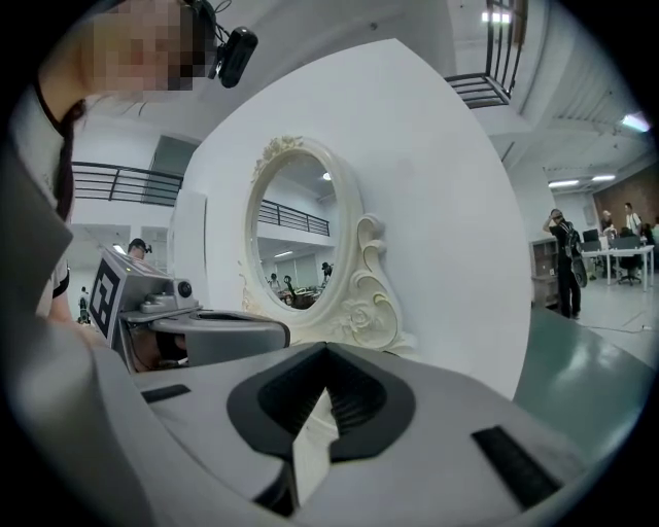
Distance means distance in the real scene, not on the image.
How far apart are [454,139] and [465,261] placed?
290mm

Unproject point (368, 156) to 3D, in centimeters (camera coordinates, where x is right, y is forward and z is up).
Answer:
(10.2, 36.4, 28.1)

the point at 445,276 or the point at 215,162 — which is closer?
the point at 445,276

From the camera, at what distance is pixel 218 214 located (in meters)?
0.890

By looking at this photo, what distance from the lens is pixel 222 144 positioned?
975 mm

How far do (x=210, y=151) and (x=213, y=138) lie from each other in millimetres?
213

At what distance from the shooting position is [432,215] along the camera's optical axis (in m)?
0.293

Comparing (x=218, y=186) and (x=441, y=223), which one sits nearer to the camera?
(x=441, y=223)

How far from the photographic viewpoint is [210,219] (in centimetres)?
98.6

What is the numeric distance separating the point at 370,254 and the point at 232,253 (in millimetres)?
759

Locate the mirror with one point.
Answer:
(292, 242)

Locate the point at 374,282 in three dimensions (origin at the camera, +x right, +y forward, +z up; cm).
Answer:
(9.6, 32.7, -4.5)

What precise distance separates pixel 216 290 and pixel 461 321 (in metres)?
1.241

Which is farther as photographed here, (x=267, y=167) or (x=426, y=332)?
(x=267, y=167)

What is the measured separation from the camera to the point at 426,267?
302 millimetres

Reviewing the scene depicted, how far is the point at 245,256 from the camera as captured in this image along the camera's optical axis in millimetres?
591

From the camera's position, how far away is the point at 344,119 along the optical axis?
0.396m

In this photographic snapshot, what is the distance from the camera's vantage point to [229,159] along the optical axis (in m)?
0.858
